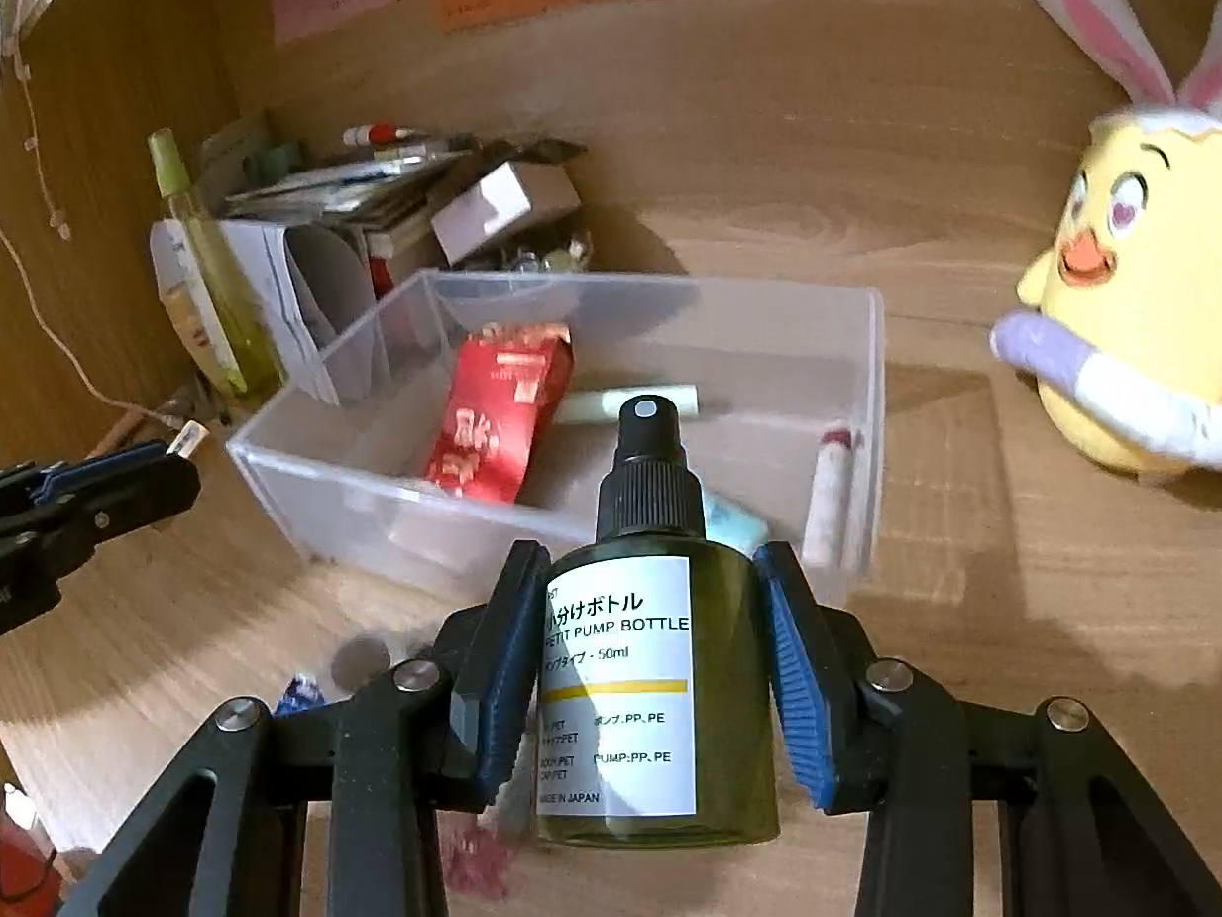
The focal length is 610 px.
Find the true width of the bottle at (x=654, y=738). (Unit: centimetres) Roughly 3.6 centimetres.
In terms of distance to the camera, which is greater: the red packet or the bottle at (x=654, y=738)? the red packet
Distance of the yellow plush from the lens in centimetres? I'd say 17.6 centimetres.
